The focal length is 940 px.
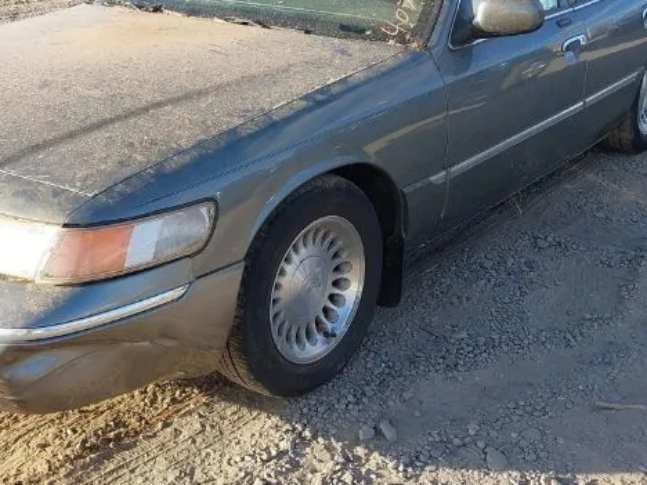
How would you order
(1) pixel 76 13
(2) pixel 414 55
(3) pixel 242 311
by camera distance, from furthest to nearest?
(1) pixel 76 13 > (2) pixel 414 55 > (3) pixel 242 311

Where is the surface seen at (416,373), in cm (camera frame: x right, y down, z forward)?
(32, 45, 335)

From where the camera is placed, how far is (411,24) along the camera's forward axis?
3448 mm

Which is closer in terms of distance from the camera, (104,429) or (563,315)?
(104,429)

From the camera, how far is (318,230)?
302 centimetres

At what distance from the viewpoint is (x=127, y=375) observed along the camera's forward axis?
2.55 metres

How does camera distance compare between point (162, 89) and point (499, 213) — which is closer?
point (162, 89)

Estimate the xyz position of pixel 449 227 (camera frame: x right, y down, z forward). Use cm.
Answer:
(49, -6, 371)

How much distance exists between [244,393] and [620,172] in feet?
9.79

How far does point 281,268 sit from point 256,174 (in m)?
0.37

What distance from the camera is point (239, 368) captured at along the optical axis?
2890mm

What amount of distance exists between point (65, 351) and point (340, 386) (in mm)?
1146

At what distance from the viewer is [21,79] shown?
3.09 m

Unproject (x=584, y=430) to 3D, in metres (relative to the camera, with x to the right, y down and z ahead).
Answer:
(0.81, 0.59, 3.09)

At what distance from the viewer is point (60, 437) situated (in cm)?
296

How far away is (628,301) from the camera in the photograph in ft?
12.8

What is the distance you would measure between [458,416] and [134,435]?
1.03 meters

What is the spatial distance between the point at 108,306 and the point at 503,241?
2435mm

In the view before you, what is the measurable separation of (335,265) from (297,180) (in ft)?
1.56

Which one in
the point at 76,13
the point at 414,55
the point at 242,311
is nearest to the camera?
the point at 242,311

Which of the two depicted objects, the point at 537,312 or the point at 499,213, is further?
the point at 499,213

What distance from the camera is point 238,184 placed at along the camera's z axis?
2.62 m

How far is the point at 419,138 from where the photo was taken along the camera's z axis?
130 inches
